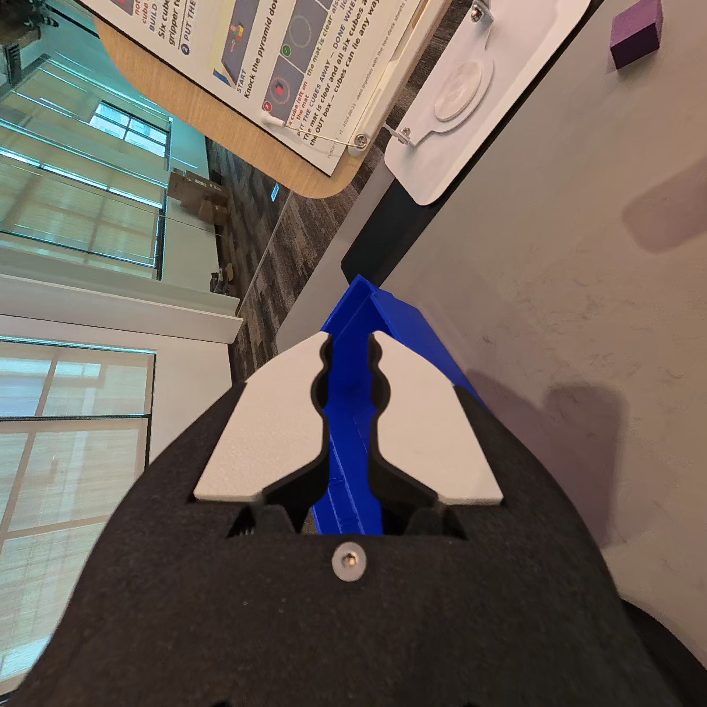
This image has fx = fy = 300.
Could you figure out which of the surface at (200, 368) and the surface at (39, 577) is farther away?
The surface at (200, 368).

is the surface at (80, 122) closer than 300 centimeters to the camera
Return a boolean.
False

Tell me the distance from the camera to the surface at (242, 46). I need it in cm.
About 24 centimeters.

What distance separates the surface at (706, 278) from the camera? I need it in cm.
About 19 centimeters.

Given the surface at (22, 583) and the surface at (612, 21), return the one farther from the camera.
The surface at (22, 583).

